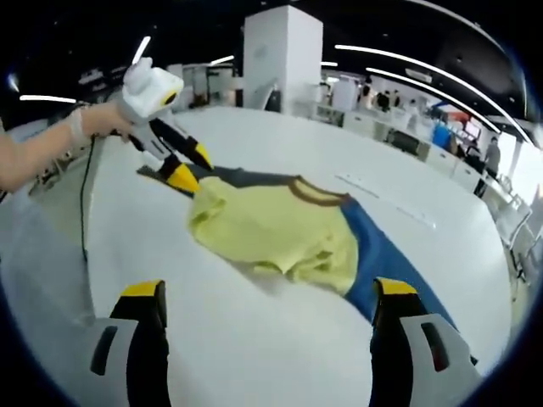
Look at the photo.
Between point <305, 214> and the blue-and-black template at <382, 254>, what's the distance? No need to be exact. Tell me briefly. Close to 151 millimetres.
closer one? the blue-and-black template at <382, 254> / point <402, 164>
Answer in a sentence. The blue-and-black template at <382, 254> is closer to the camera.
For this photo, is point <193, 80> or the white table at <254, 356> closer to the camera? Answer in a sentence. It looks like the white table at <254, 356> is nearer.
